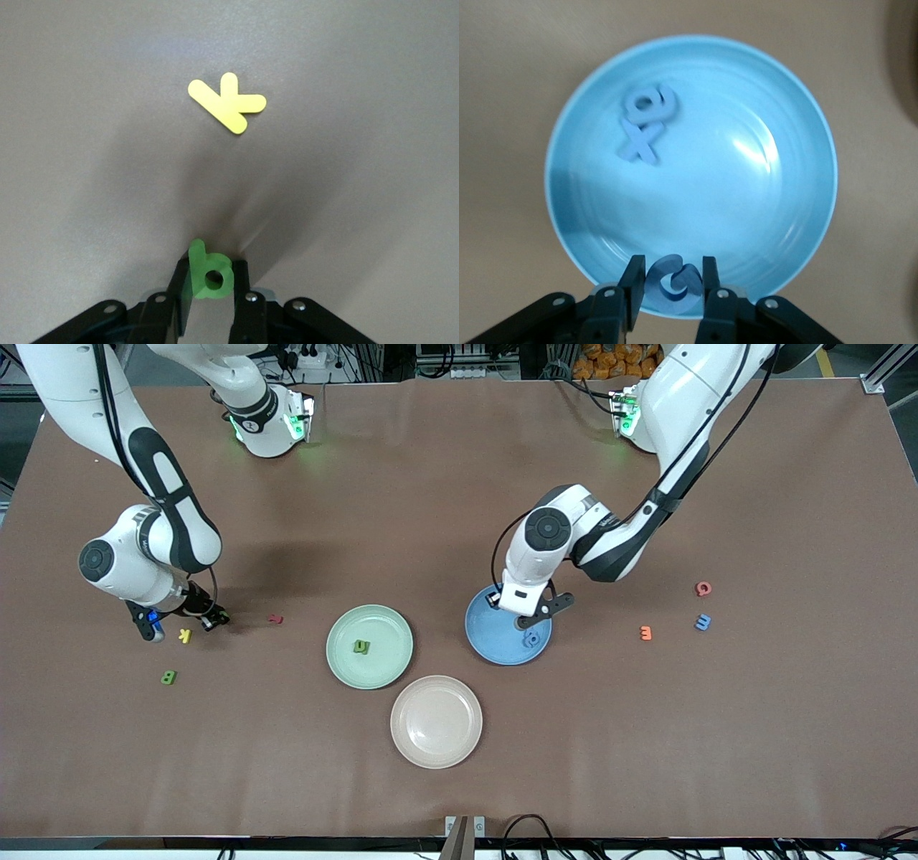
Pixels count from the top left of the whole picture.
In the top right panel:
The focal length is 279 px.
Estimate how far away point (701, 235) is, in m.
0.219
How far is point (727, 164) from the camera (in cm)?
20.9
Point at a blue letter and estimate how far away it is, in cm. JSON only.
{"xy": [674, 283], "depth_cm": 15.3}
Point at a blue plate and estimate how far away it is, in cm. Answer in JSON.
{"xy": [803, 237], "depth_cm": 20.7}
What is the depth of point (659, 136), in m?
0.200
